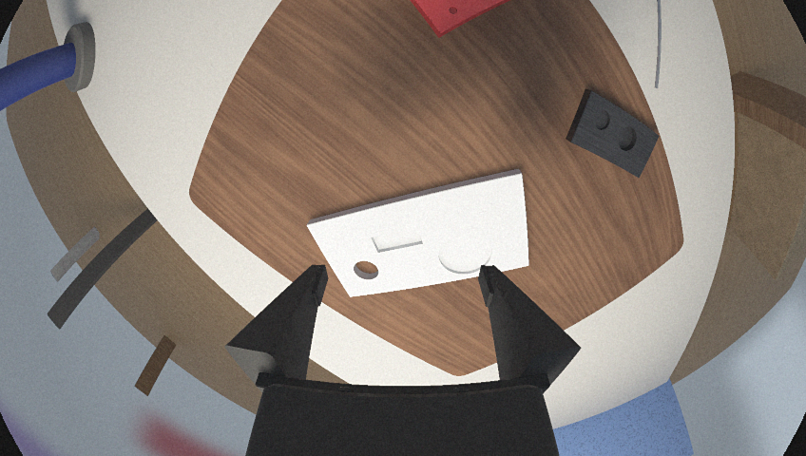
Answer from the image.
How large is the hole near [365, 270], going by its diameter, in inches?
0.9
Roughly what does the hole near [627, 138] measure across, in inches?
0.7
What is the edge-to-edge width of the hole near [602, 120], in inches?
0.6
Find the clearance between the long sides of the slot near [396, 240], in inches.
0.6
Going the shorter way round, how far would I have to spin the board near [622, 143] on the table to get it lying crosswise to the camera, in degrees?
13
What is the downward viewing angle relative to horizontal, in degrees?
55
